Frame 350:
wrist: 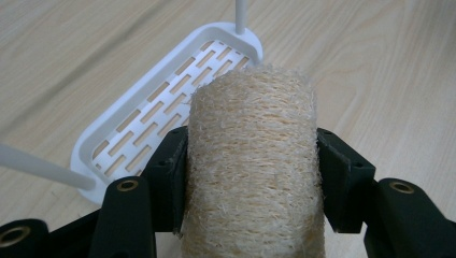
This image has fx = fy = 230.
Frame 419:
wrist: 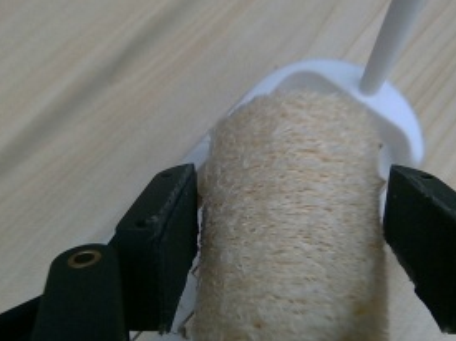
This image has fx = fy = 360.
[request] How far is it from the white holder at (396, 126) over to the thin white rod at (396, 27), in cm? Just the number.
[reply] 3.9
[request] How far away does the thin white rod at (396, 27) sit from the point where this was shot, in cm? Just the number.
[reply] 9.1
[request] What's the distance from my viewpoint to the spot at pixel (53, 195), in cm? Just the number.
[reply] 14.1
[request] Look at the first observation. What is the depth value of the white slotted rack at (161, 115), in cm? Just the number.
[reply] 17.6
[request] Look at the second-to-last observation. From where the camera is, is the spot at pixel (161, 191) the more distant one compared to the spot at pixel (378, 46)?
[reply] No.
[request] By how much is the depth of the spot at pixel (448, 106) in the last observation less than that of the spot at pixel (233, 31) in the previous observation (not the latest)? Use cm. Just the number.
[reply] 5.4
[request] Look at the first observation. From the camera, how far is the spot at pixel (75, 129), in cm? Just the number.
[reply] 17.4
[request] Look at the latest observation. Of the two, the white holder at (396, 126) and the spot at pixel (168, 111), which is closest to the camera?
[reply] white holder at (396, 126)
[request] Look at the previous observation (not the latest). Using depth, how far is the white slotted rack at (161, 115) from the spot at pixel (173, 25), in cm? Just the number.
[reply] 9.4
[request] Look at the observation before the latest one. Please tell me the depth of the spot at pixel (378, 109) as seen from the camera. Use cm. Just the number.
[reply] 17.9
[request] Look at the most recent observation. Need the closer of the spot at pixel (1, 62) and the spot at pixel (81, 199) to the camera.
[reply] spot at pixel (81, 199)
